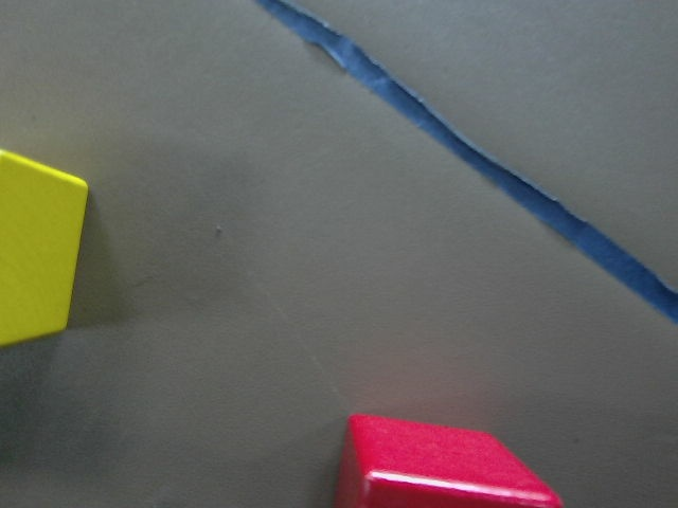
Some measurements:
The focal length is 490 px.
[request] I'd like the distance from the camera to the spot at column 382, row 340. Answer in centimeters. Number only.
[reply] 16.5
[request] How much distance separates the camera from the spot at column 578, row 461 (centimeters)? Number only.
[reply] 16.7
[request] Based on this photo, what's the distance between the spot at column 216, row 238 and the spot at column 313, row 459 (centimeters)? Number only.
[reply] 8.0
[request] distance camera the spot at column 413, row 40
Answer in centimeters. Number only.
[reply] 17.0
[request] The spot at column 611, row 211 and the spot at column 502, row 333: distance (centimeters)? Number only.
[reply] 5.8
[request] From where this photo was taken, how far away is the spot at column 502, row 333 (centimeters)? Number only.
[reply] 16.8
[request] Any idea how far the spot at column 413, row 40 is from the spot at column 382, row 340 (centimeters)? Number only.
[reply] 10.3
